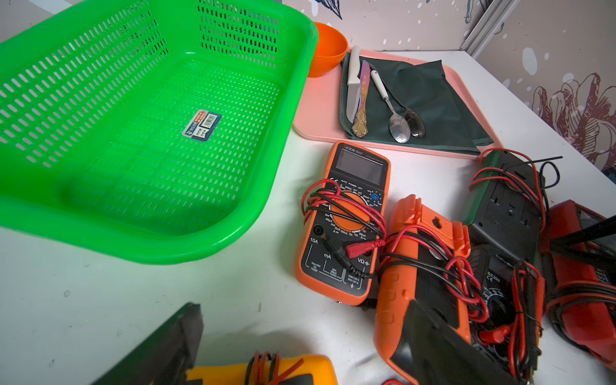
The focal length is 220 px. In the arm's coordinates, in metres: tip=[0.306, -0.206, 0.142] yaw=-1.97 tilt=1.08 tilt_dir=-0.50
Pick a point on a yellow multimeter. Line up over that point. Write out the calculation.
Yellow multimeter: pixel (293, 368)
Going straight down, the gripper lands at: (280, 328)
Offset right in the picture ≈ 0.007 m
Offset up in the picture ≈ -0.025 m
Picture right, in the arm's axes = (cos(yaw), sin(yaw)) = (cos(-1.97), sin(-1.97)) = (-0.389, -0.921)
Picture up, in the arm's axes = (-sin(yaw), cos(yaw)) = (0.921, -0.389)
Move = offset right * picture right + offset up * picture up = 0.007 * (-0.389, -0.921) + (-0.025) * (0.921, -0.389) = (-0.026, 0.003) m
Target = tip + move = (0.306, -0.206) + (-0.026, 0.003) = (0.280, -0.203) m
Distance to move = sqrt((-0.026)^2 + 0.003^2) = 0.026 m
Lined up to begin with (within 0.02 m)? 0.026 >= 0.02, so no
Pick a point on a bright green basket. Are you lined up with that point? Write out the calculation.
Bright green basket: pixel (166, 252)
Going straight down, the gripper lands at: (280, 328)
Offset right in the picture ≈ -0.078 m
Offset up in the picture ≈ 0.031 m
Picture right, in the arm's axes = (cos(yaw), sin(yaw)) = (cos(-1.97), sin(-1.97)) = (-0.389, -0.921)
Picture up, in the arm's axes = (-sin(yaw), cos(yaw)) = (0.921, -0.389)
Move = offset right * picture right + offset up * picture up = -0.078 * (-0.389, -0.921) + 0.031 * (0.921, -0.389) = (0.059, 0.060) m
Target = tip + move = (0.306, -0.206) + (0.059, 0.060) = (0.365, -0.146) m
Distance to move = sqrt(0.059^2 + 0.060^2) = 0.084 m
Lined up (within 0.02 m)? 0.084 >= 0.02, so no
